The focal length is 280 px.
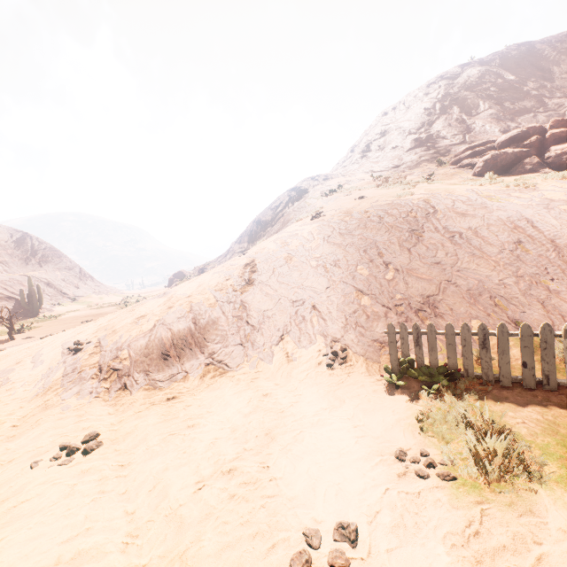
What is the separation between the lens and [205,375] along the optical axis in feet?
21.1

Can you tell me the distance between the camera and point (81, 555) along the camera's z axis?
2570 millimetres

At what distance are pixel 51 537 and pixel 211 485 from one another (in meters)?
1.53

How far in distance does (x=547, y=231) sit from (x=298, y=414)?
855 cm

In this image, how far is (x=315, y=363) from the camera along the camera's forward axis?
6.11 metres

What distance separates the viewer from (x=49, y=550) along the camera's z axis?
8.71 feet

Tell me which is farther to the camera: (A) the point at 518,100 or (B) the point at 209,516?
(A) the point at 518,100

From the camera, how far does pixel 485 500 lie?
2.61 m

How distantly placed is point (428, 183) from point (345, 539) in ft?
52.4

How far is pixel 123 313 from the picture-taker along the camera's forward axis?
361 inches

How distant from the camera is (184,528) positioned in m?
2.72

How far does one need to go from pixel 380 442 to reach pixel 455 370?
82.1 inches

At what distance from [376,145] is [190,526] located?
1430 inches

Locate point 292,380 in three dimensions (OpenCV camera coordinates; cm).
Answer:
(19, 197, 575)

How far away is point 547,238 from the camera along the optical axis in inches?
302

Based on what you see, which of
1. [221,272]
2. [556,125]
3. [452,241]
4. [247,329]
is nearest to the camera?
[247,329]

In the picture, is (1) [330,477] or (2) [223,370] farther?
(2) [223,370]

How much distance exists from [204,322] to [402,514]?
6.02m

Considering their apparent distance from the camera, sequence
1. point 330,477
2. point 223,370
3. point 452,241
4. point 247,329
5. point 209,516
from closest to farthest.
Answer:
point 209,516
point 330,477
point 223,370
point 247,329
point 452,241

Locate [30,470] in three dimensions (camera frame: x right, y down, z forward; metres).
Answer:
(-3.45, 2.56, 3.87)

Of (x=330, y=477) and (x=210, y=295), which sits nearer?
(x=330, y=477)

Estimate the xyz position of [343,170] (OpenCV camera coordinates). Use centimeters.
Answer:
(643, -1215, 3048)

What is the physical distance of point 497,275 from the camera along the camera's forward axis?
7195mm
